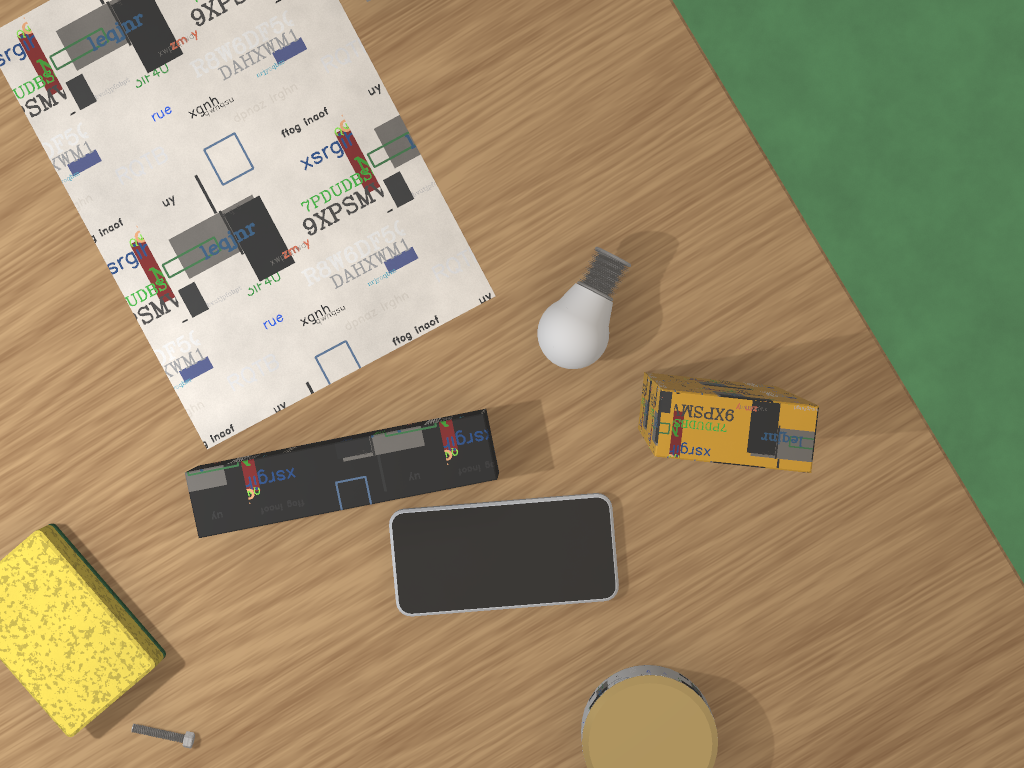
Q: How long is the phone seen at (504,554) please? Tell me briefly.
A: Roughly 0.142 m at its longest.
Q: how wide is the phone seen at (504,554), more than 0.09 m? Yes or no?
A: No.
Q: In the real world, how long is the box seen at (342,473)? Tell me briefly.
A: 0.190 m.
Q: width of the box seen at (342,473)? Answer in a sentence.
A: I'd put it at 0.044 m.
